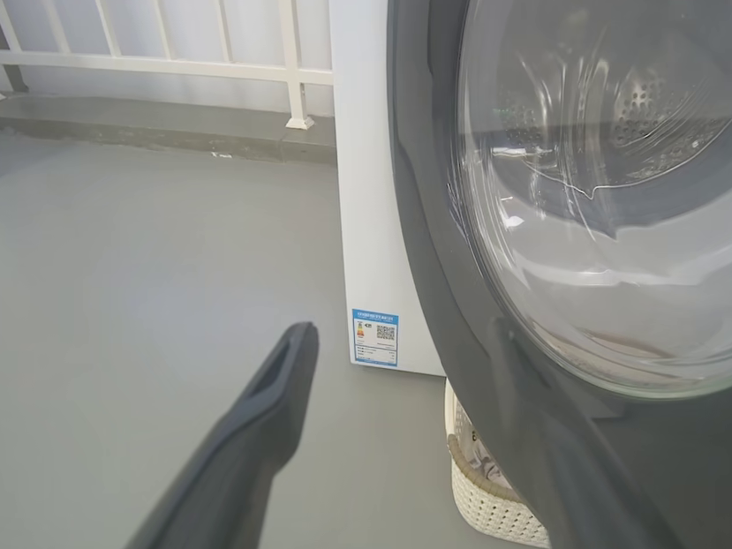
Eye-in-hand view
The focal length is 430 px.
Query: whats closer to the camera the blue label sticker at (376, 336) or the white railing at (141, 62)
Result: the blue label sticker
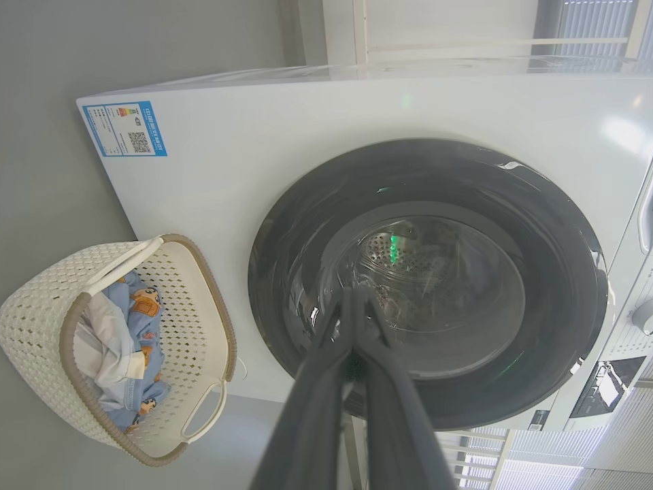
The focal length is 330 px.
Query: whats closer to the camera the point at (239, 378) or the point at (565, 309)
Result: the point at (565, 309)
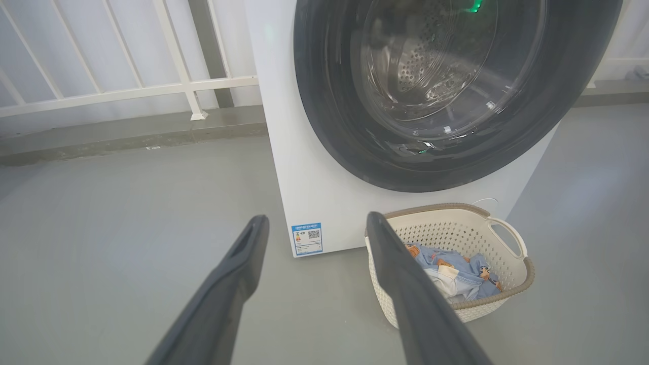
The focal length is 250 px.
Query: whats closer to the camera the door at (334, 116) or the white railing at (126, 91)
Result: the door
